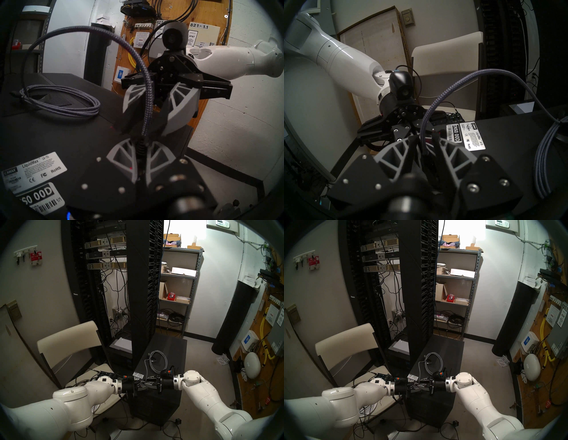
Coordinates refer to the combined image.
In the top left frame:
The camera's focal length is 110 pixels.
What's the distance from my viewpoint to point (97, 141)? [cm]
13.9
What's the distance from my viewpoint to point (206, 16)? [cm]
78.7
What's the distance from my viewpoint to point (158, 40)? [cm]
93.9
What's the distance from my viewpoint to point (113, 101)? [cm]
29.9
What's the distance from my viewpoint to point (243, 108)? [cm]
80.6
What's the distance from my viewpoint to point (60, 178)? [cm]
8.0
